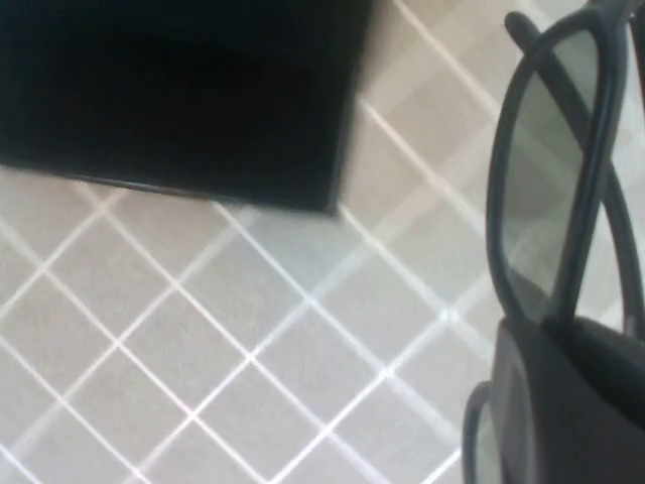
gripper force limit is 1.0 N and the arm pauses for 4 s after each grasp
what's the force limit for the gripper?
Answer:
1.0 N
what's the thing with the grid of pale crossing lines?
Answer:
a patterned surface
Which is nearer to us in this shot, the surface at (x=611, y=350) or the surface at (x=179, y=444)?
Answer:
That would be the surface at (x=611, y=350).
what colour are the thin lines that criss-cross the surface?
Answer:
white
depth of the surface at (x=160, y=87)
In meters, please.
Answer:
0.246 meters or so.
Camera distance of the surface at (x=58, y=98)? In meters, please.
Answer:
Its depth is about 0.251 meters.
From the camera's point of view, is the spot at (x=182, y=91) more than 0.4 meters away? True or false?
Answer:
False.
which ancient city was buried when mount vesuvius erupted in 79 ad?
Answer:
pompeii
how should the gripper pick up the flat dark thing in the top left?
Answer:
grip it gently by an edge and lift it slowly so it doesn't slip.
